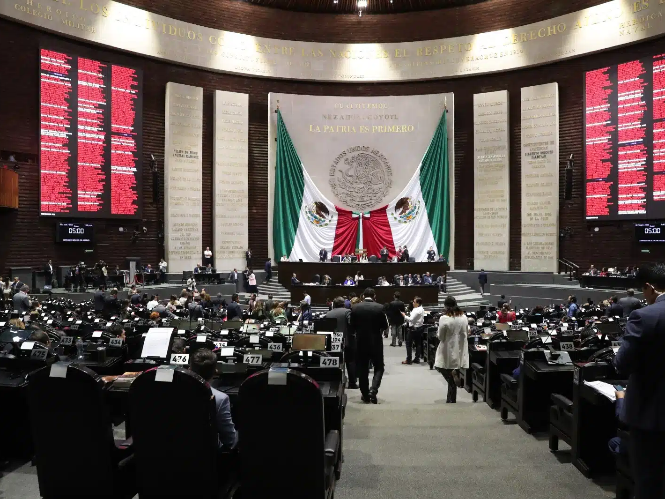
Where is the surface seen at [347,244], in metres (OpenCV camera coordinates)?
(0.61, -0.19, 22.15)

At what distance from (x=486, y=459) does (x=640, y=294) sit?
13.2 metres

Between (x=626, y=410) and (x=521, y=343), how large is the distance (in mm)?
3482

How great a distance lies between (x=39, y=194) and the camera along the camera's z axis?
17.5 m

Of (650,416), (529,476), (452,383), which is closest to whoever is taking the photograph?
(650,416)

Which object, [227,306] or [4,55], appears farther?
[4,55]

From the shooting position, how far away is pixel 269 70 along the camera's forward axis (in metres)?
22.1

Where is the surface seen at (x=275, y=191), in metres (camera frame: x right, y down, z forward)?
(-2.27, -2.28, 21.98)

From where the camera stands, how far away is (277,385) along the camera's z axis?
2.48 meters

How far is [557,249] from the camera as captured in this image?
19858mm

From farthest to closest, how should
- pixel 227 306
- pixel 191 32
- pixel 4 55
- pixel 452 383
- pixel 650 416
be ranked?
pixel 191 32, pixel 4 55, pixel 227 306, pixel 452 383, pixel 650 416

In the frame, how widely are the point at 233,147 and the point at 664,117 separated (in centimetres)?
1490

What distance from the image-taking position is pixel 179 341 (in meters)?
4.67

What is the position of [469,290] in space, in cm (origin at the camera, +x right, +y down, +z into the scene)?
(504, 152, 2023)

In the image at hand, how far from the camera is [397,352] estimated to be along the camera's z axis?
38.2 ft

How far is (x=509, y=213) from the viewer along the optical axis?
2100cm

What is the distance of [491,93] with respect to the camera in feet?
69.9

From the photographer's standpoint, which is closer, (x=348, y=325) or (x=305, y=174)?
(x=348, y=325)

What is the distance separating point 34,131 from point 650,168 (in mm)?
19640

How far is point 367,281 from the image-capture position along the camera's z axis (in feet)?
57.0

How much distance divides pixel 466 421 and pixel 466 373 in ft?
7.53

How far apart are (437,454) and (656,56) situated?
18.2 metres

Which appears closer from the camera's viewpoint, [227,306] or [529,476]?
[529,476]
